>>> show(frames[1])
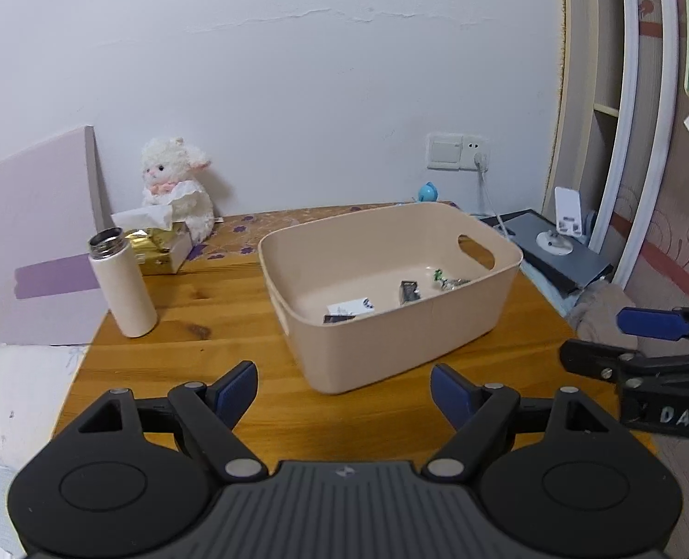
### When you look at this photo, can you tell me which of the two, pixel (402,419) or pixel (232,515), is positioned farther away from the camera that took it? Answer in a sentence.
From the camera's viewpoint, the farther of pixel (402,419) and pixel (232,515) is pixel (402,419).

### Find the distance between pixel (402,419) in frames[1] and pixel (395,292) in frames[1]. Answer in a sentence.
The straight-line distance between pixel (402,419) in frames[1] and pixel (395,292) in frames[1] is 21.6 cm.

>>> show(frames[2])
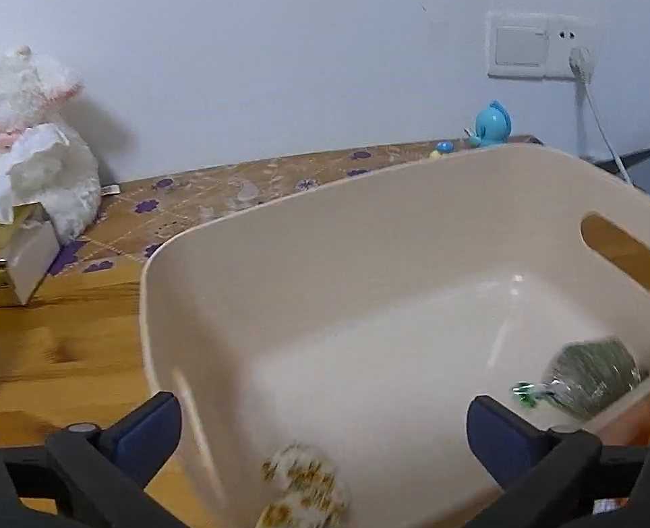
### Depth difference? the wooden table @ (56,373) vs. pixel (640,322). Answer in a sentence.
Relative to the camera, the wooden table @ (56,373) is deeper than pixel (640,322) by 5.8 cm.

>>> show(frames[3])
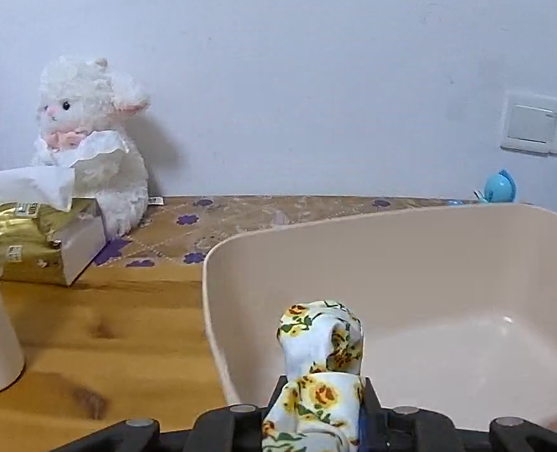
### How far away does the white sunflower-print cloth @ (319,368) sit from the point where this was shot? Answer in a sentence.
Judging by eye, the white sunflower-print cloth @ (319,368) is 12.2 cm from the camera.

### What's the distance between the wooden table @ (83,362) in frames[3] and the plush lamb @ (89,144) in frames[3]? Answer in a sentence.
distance from the wooden table @ (83,362) in frames[3] to the plush lamb @ (89,144) in frames[3] is roughly 26.5 cm

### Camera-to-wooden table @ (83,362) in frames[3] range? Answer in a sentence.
The z-distance from the camera to the wooden table @ (83,362) in frames[3] is 37.0 cm.

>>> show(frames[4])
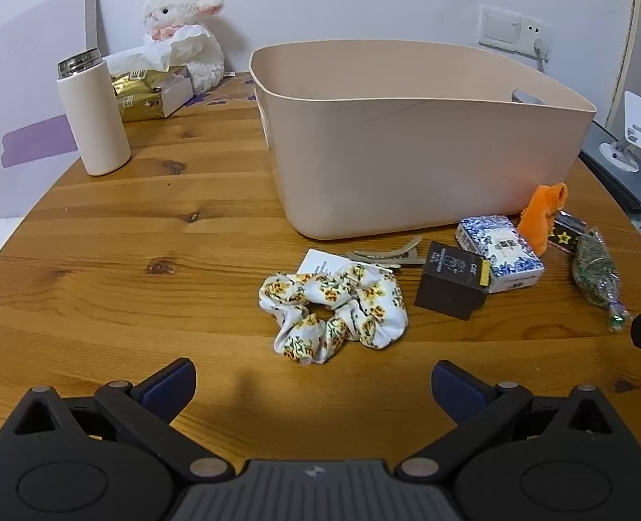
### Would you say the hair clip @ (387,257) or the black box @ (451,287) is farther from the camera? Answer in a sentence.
From the camera's viewpoint, the farther of the hair clip @ (387,257) and the black box @ (451,287) is the hair clip.

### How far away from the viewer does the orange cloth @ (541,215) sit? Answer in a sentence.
In camera coordinates, the orange cloth @ (541,215) has a depth of 24.4 cm.

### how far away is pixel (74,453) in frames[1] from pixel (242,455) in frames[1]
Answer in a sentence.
Going straight from pixel (242,455) in frames[1] to pixel (74,453) in frames[1] covers 4.0 cm.

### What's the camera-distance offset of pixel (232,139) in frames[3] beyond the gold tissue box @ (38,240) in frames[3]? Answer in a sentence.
Subtracting the depth of the gold tissue box @ (38,240) in frames[3] from that of pixel (232,139) in frames[3] gives 18.4 cm.

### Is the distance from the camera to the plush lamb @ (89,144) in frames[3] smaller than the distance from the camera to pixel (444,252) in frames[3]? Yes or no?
No.

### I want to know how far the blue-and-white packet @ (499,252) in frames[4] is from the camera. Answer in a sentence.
In camera coordinates, the blue-and-white packet @ (499,252) in frames[4] has a depth of 23.5 cm.

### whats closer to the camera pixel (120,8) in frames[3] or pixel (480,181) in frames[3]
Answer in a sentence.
Comparing how far pixel (120,8) in frames[3] and pixel (480,181) in frames[3] are from the camera, the nearer is pixel (120,8) in frames[3].

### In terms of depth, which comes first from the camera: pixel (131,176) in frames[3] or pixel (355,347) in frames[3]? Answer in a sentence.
Of pixel (131,176) in frames[3] and pixel (355,347) in frames[3], the camera is closer to pixel (355,347) in frames[3].

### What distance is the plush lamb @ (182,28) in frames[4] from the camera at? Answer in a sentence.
The plush lamb @ (182,28) in frames[4] sits 48.6 cm from the camera.

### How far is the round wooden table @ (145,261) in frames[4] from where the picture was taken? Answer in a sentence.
Measured from the camera, the round wooden table @ (145,261) in frames[4] is 26.5 cm away.

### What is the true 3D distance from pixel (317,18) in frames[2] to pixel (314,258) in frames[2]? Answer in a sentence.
distance from pixel (317,18) in frames[2] to pixel (314,258) in frames[2] is roughly 35.8 cm

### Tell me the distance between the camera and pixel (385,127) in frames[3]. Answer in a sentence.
From where the picture was taken, pixel (385,127) in frames[3] is about 64.0 cm away.

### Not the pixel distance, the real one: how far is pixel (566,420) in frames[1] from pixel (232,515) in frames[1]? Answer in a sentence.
The segment joining pixel (566,420) in frames[1] and pixel (232,515) in frames[1] has a length of 8.2 cm.

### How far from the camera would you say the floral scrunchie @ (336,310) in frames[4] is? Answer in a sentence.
The depth of the floral scrunchie @ (336,310) in frames[4] is 20.1 cm.

